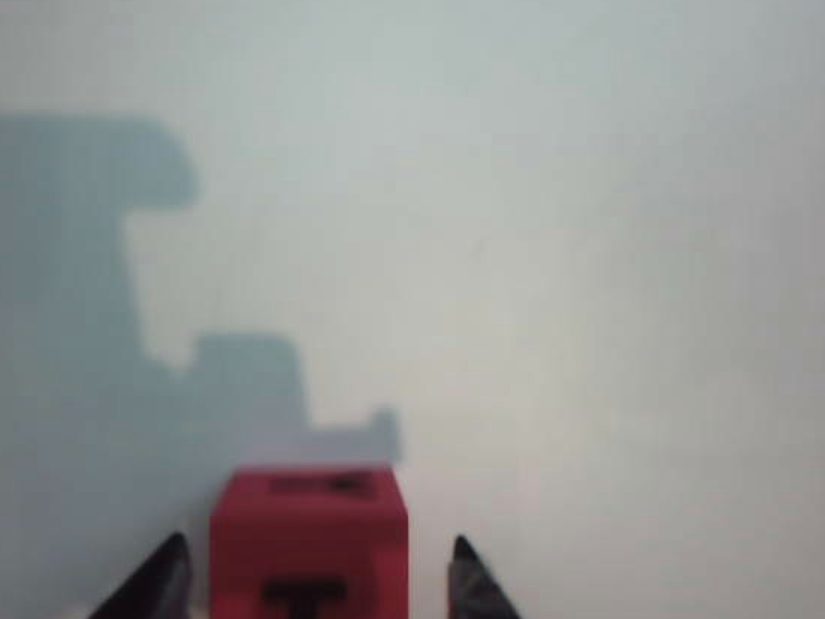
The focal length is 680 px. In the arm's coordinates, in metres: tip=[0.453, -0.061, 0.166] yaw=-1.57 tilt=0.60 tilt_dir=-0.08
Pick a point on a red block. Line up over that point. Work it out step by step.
Red block: at (307, 541)
Spot straight below the gripper: (333, 442)
Gap right in the picture ≈ -0.005 m
Gap up in the picture ≈ -0.018 m
Picture right, in the arm's axes = (cos(yaw), sin(yaw)) = (cos(-1.57), sin(-1.57)) = (0.001, -1.000)
Picture up, in the arm's axes = (-sin(yaw), cos(yaw)) = (1.000, 0.001)
Move = gap right × picture right + gap up × picture up = -0.005 × (0.001, -1.000) + (-0.018) × (1.000, 0.001) = (-0.018, 0.005) m
Goal = tip + move = (0.453, -0.061) + (-0.018, 0.005) = (0.435, -0.056) m
Length of the move = √((-0.018)² + 0.005²) = 0.019 m
Lined up before moving (within 0.02 m)? 0.019 < 0.02, so yes
